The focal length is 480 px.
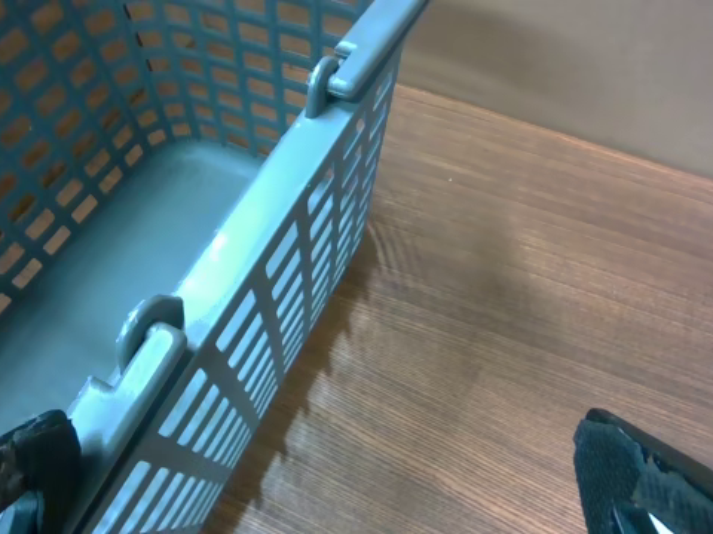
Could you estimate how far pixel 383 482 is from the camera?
353 millimetres

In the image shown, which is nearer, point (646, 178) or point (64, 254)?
point (64, 254)

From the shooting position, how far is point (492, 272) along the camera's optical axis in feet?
1.442

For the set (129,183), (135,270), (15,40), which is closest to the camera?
(15,40)

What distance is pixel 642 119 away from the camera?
476 mm

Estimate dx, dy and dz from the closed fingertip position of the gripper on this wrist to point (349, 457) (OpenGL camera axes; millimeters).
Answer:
(1, -110, -267)

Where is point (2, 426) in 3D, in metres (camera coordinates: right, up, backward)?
(-0.261, -0.118, -0.338)

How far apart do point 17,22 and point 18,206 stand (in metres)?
0.132

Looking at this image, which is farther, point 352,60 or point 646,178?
point 646,178

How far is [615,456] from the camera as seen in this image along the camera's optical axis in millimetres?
82

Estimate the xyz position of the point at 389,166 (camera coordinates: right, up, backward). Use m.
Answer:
(0.034, 0.103, -0.501)

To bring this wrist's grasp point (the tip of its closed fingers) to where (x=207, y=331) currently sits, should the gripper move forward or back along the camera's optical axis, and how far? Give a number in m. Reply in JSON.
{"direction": "forward", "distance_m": 0.024}

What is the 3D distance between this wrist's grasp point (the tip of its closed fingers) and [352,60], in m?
0.118

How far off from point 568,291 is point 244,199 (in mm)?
367

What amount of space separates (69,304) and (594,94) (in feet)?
1.697

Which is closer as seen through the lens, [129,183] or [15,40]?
[15,40]

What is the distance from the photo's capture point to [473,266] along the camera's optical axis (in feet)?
1.454

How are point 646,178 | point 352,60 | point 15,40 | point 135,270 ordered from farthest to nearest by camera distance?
point 646,178
point 135,270
point 15,40
point 352,60

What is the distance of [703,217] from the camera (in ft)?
1.526

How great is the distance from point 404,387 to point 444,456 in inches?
2.29

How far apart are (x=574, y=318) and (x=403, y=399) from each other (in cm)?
16.3

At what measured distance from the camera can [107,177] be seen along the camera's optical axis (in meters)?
0.447

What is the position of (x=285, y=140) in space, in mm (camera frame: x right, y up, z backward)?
(-22, 39, -146)

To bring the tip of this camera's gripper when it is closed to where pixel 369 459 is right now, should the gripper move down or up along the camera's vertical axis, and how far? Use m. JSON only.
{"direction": "down", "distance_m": 0.110}

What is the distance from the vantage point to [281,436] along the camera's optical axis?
36.9 cm

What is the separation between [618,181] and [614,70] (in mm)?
105

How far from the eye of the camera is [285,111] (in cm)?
39.7
